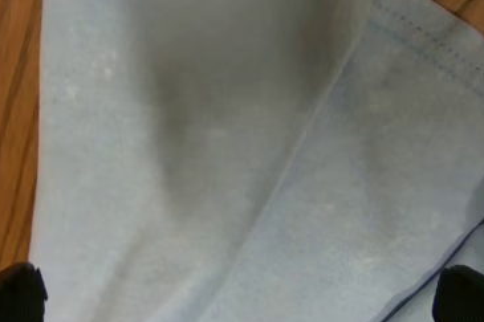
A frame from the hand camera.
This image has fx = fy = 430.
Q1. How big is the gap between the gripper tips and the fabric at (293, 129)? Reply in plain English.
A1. The fabric at (293, 129) is located 7.1 cm from the end effector's fingertips.

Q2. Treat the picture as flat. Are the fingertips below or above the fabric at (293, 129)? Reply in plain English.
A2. In the picture, the fingertips are below the fabric at (293, 129).

